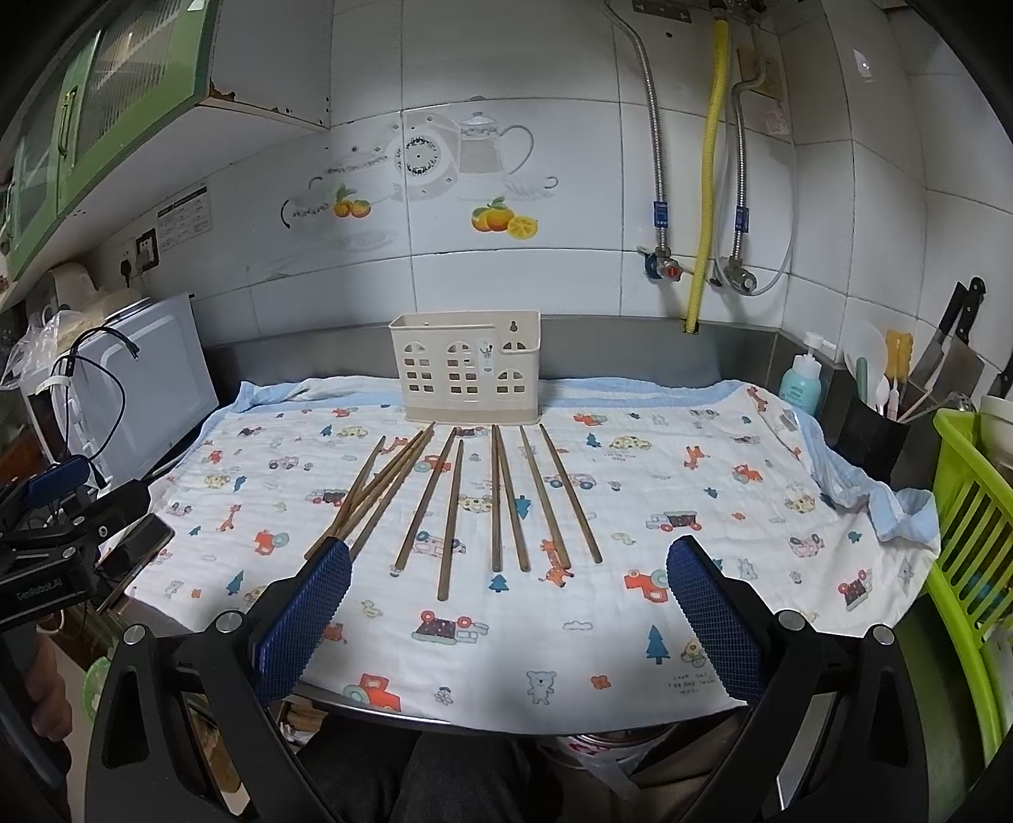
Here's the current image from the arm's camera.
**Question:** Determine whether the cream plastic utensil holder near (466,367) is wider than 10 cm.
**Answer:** yes

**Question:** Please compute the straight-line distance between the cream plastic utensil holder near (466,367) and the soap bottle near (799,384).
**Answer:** 48.4 cm

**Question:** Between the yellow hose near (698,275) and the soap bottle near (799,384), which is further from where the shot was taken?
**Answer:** I think the yellow hose.

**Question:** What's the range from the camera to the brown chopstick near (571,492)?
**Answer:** The brown chopstick near (571,492) sits about 40.4 cm away.

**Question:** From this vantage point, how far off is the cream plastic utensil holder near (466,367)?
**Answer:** About 49.4 cm.

